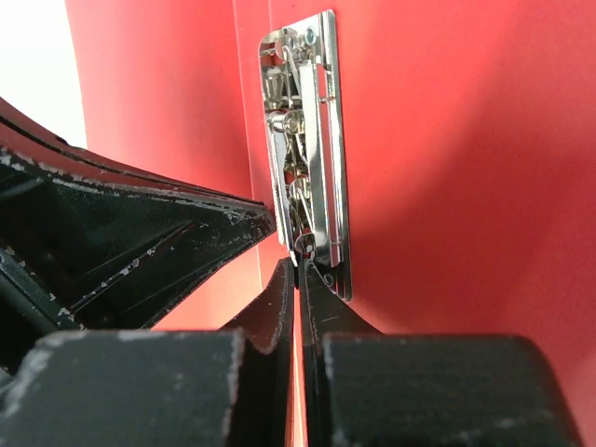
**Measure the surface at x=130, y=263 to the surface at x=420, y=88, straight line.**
114 mm

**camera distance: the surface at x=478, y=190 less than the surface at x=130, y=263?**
yes

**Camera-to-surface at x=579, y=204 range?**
75 mm

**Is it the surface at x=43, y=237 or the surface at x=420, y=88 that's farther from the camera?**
the surface at x=43, y=237

